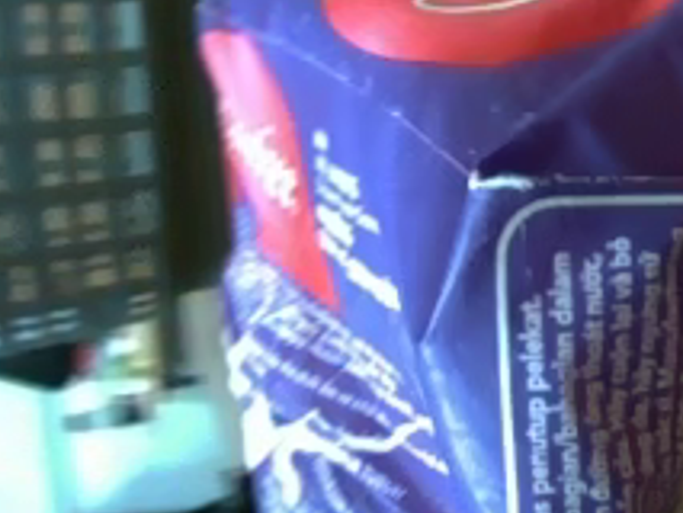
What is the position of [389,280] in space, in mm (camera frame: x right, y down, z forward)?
(4, 2, 90)

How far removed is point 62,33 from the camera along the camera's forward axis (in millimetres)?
580

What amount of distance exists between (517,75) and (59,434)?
3.660 meters

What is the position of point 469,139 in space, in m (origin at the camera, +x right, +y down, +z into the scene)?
(0.010, -0.009, 0.076)

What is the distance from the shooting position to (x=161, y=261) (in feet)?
2.143

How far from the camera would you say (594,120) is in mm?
74

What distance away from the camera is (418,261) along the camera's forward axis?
0.269 ft

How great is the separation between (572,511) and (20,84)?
55.0cm

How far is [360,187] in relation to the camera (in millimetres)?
93

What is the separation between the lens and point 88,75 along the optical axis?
59.3 cm

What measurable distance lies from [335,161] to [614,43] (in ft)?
0.098

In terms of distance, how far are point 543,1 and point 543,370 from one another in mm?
33

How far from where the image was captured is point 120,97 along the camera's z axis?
60.3cm

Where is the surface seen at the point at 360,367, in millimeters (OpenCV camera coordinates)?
(2, 11, 108)

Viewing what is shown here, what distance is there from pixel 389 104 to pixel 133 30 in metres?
0.528

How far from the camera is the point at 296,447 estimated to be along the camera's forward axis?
129 mm

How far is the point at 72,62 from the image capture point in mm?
587
